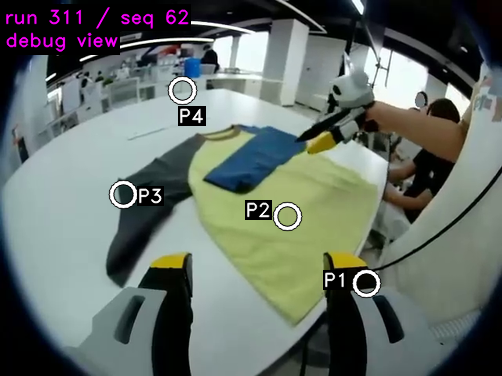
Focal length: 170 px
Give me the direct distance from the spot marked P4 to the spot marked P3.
approximately 234.5 centimeters
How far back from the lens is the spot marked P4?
approximately 191.7 centimeters
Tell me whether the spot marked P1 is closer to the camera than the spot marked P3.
yes
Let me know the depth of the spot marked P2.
approximately 24.5 centimeters
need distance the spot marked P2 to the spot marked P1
approximately 18.2 centimeters
